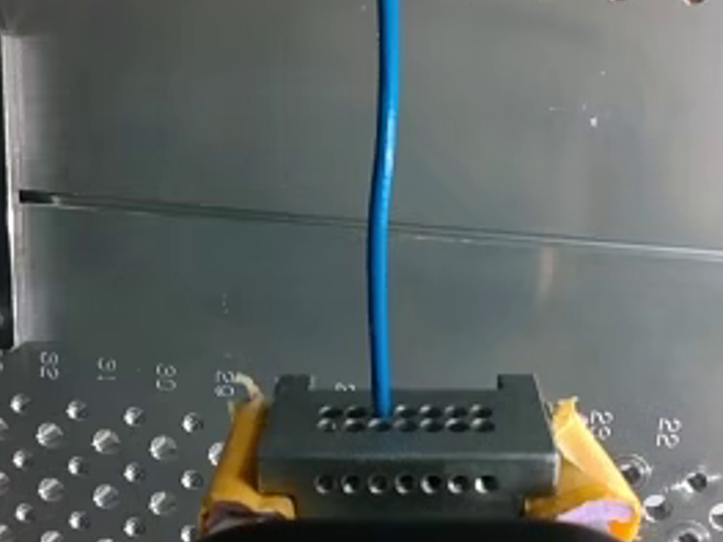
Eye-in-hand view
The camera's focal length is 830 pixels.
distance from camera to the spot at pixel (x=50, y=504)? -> The spot at pixel (x=50, y=504) sits about 28.8 centimeters away.
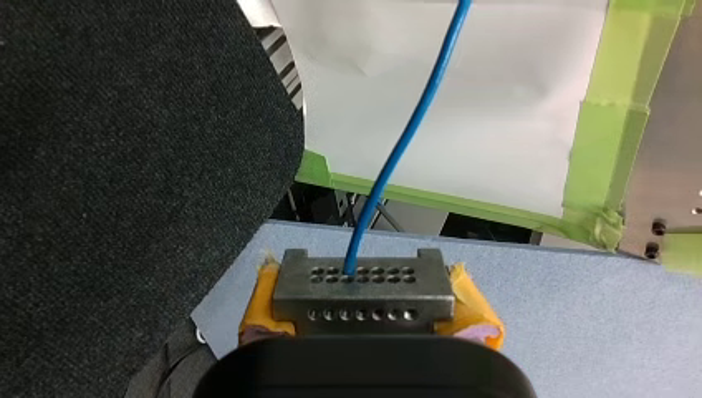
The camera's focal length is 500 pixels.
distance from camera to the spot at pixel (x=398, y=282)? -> The spot at pixel (x=398, y=282) sits about 11.7 centimeters away.
